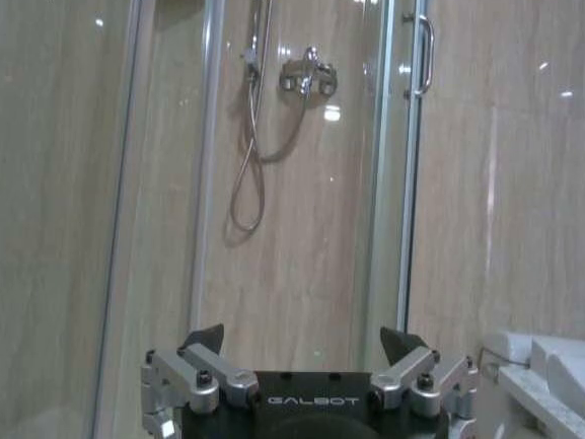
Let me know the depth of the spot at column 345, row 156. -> 109.9 cm
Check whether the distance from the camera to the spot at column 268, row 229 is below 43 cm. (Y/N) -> N
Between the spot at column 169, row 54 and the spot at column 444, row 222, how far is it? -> 100.7 cm
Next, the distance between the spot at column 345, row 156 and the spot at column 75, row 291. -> 81.8 cm
